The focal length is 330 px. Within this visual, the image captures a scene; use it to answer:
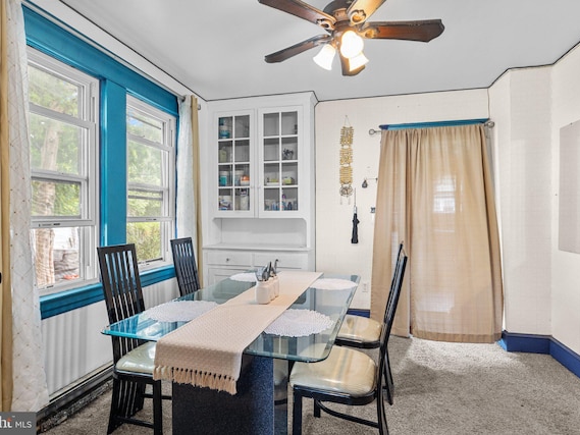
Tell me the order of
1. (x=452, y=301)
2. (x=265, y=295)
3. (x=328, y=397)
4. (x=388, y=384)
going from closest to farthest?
(x=328, y=397), (x=265, y=295), (x=388, y=384), (x=452, y=301)

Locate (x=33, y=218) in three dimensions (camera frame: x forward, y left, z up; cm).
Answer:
(202, 154, -1)

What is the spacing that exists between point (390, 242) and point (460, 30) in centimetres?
191

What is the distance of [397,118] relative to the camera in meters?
3.56

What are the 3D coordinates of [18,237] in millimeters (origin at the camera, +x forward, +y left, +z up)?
(1704, 1375, -103)

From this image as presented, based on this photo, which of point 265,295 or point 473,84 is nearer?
point 265,295

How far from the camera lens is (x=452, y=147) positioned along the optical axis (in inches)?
130

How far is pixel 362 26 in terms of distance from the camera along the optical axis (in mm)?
1667

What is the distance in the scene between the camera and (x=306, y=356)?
123 cm

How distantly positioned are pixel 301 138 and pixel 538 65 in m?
2.17

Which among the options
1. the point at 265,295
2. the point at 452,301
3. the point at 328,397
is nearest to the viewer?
the point at 328,397

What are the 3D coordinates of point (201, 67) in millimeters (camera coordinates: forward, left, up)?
(2900, 767, 1298)

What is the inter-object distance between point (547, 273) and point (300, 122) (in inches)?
105

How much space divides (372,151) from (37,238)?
119 inches

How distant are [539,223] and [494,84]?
1.38 metres

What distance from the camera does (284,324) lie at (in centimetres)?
151

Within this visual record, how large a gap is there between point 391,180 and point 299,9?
2.22 metres

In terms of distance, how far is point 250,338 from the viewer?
1325 millimetres

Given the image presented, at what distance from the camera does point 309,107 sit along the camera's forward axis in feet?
11.5

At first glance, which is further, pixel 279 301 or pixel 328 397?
pixel 279 301

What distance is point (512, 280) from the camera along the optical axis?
117 inches

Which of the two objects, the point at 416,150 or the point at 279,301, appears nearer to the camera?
the point at 279,301

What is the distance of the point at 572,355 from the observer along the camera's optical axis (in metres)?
2.53
